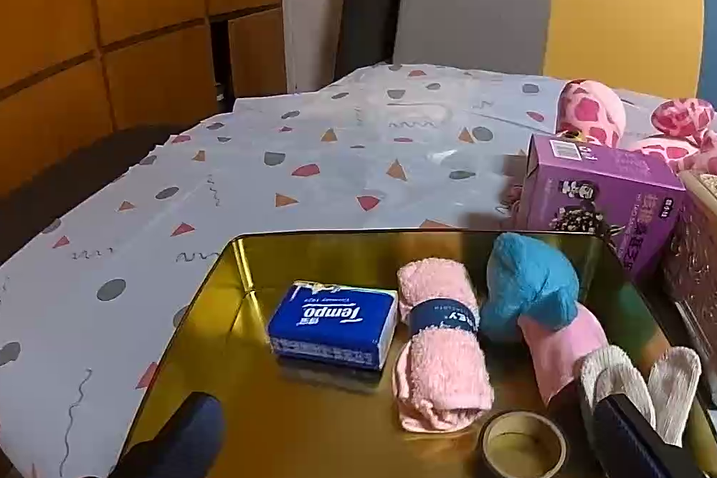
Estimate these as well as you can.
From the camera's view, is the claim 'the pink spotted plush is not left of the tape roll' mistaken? no
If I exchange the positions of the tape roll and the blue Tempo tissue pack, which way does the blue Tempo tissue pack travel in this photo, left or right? right
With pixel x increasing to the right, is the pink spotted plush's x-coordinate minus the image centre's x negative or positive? positive
